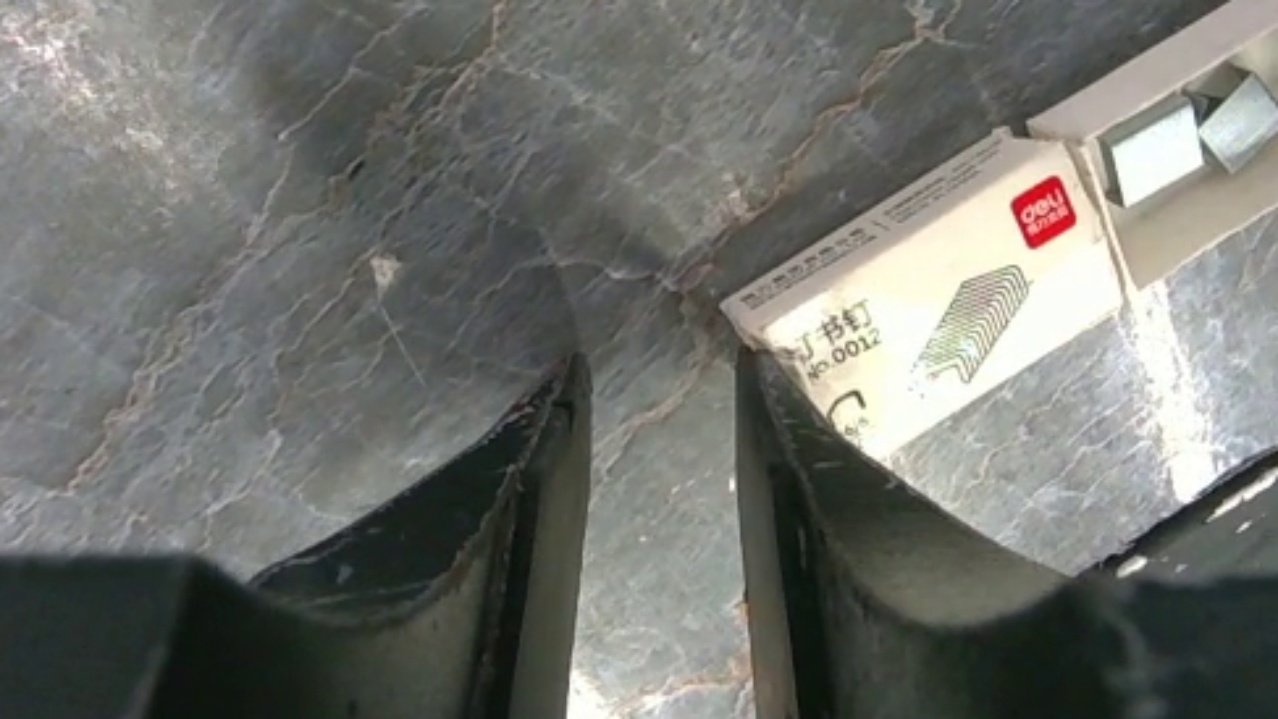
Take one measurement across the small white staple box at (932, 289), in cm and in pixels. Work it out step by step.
Physical size ≈ 3.1 cm
Edges: (880, 206), (993, 386)
Apparent size = √((993 - 880)² + (386 - 206)²) = 213 px
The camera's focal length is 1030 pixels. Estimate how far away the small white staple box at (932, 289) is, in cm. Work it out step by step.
Distance from the camera = focal length × physical size / apparent size = 1030 × 3.1 / 213 = 15.0 cm
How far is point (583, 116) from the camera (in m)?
0.139
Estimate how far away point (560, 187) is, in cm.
14.2
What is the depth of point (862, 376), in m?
0.146
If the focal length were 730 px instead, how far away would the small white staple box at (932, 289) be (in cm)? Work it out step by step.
Distance from the camera = focal length × physical size / apparent size = 730 × 3.1 / 213 = 10.6 cm
